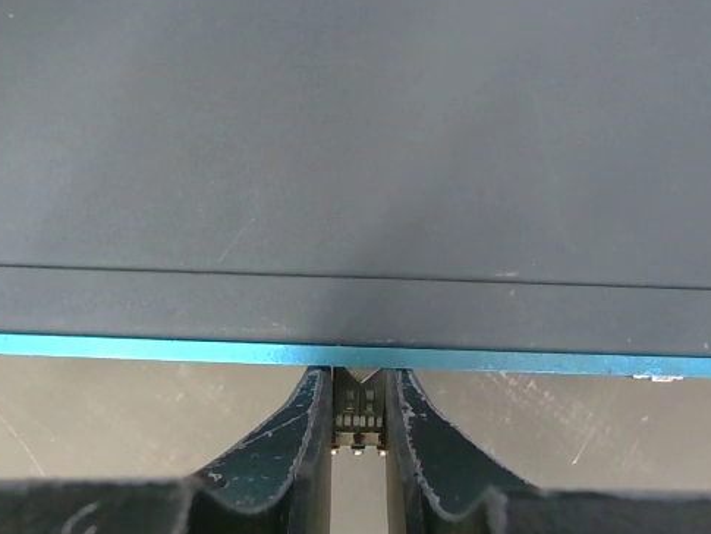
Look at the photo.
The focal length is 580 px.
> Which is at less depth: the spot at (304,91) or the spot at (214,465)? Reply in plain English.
I'd say the spot at (214,465).
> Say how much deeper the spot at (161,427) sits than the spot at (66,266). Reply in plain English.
by 0.042 meters
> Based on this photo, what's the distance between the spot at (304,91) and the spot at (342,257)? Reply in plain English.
Just about 0.038 meters.
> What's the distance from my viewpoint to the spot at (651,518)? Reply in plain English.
It's about 0.032 meters away.
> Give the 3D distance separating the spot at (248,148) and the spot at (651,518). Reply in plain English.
Around 0.116 meters, point to point.
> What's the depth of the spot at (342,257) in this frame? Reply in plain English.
0.131 meters from the camera.
